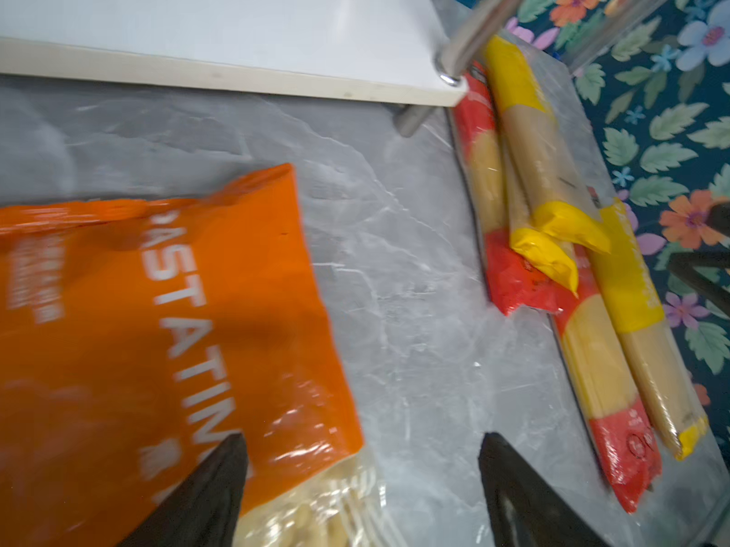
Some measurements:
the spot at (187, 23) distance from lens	6.0 in
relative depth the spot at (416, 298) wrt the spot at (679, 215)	-10.7 in
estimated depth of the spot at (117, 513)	4.1 in
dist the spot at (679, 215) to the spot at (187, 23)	28.9 in
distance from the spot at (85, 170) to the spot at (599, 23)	32.6 in
